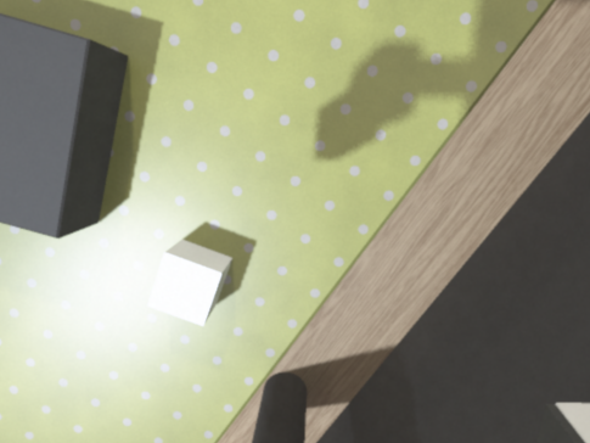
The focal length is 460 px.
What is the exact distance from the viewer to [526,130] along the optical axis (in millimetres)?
816

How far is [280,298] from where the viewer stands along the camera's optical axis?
0.222 metres

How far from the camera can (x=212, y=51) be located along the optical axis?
204 mm

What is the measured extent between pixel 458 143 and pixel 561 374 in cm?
45.5

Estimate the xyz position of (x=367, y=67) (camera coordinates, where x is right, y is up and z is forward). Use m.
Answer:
(0.032, 0.066, 0.202)

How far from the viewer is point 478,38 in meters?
0.197

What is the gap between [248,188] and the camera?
21.3 cm

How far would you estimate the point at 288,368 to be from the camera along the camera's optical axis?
919mm

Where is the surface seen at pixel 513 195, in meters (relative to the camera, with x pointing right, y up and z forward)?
(0.399, 0.047, 0.836)

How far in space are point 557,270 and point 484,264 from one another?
0.613 feet

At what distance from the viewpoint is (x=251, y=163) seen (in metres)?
0.211

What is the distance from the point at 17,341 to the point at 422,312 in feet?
2.518

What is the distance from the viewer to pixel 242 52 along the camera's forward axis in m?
0.203
